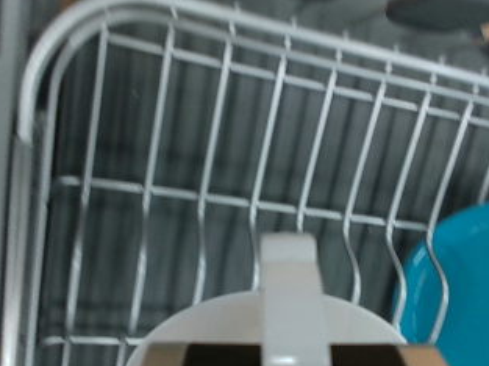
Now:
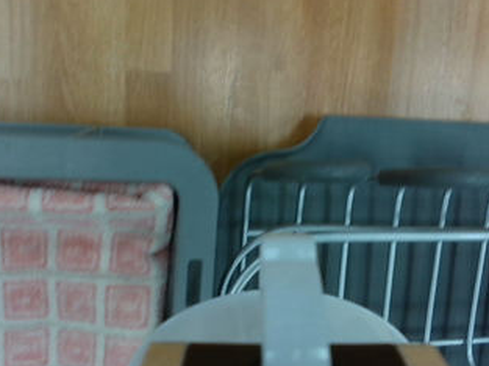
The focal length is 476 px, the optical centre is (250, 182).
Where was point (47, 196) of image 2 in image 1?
out of view
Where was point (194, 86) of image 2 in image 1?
out of view
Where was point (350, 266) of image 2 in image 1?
[234, 120]
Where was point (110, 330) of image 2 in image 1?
out of view
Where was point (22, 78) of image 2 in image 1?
out of view
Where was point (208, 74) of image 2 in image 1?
out of view
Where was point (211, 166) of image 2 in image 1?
out of view
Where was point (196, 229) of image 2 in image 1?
out of view
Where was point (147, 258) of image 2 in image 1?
out of view
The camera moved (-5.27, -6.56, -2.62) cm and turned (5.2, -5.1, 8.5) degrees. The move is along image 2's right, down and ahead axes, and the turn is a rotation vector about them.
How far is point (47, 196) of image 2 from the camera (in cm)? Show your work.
Match in image 1: out of view, so can't triangulate
Depth by eye ≈ 17.8 cm
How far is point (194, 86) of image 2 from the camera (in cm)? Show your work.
Match in image 1: out of view, so can't triangulate
Depth by eye ≈ 30.0 cm
